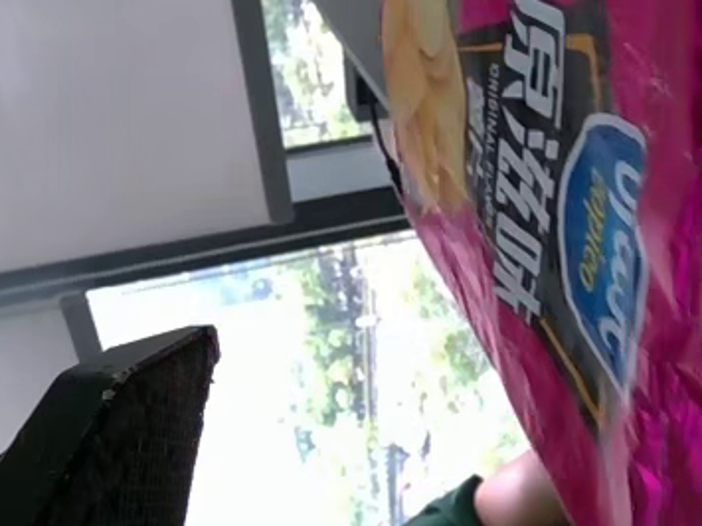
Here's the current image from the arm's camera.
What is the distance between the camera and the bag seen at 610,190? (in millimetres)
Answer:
93 mm.
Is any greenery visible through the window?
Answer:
Yes, greenery is visible through the window.
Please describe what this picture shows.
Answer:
A shiny pink snack bag with a blue logo and white Chinese characters fills the right side of a tilted view, with a black gripper part at the lower left and a bright window behind.
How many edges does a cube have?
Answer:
Twelve edges
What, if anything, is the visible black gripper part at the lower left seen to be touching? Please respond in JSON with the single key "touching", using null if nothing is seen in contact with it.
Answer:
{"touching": null}
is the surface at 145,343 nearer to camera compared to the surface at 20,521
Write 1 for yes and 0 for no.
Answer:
0
